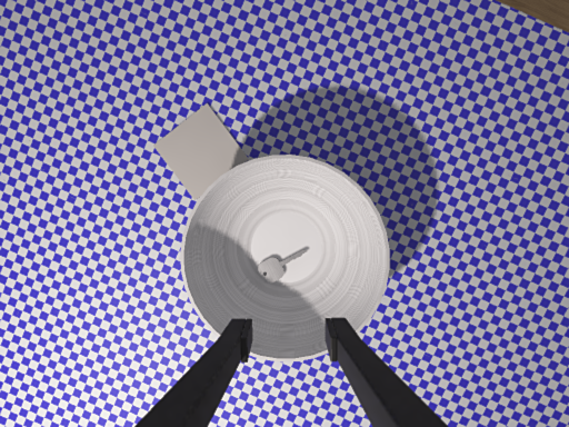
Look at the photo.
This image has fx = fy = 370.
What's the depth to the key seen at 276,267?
396 mm
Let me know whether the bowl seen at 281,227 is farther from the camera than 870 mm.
no
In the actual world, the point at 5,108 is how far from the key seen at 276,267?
341 mm
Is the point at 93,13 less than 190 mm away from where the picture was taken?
no
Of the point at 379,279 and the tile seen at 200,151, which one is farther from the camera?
the tile seen at 200,151
